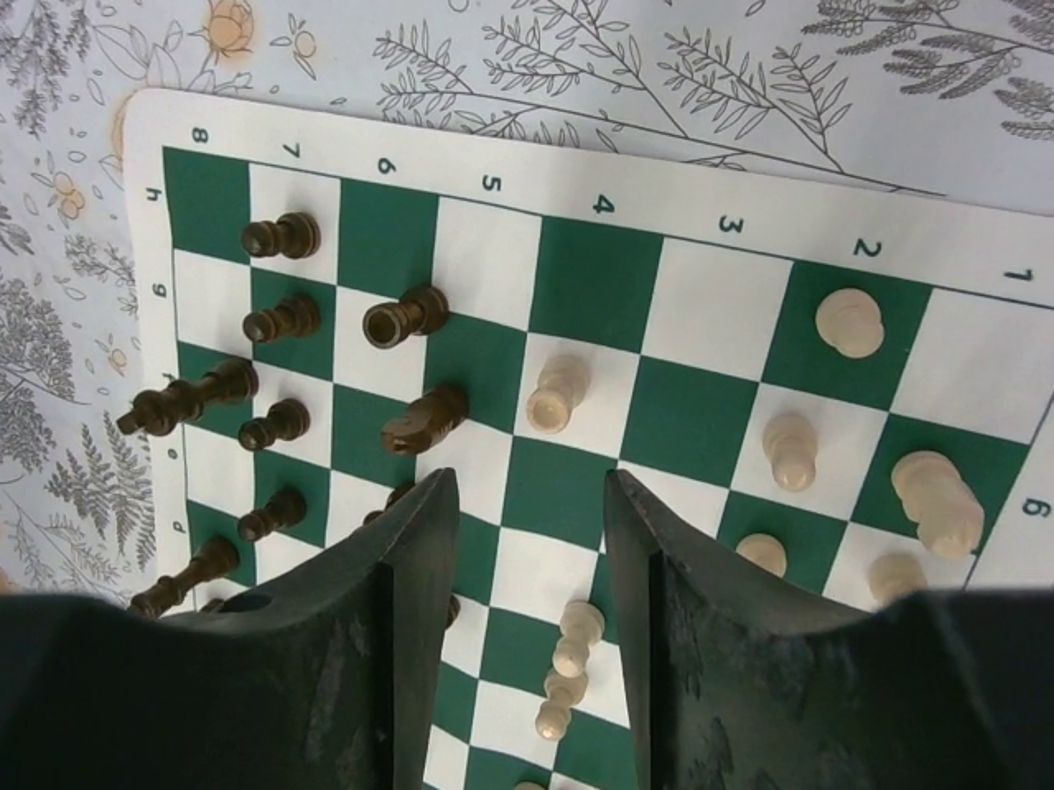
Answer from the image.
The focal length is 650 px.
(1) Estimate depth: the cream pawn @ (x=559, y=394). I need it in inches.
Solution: Approximately 7.3in.
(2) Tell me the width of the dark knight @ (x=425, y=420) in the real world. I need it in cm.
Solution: Approximately 1.7cm.
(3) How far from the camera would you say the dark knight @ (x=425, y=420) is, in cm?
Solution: Approximately 20.4cm.
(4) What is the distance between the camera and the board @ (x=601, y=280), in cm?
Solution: Approximately 20.0cm.
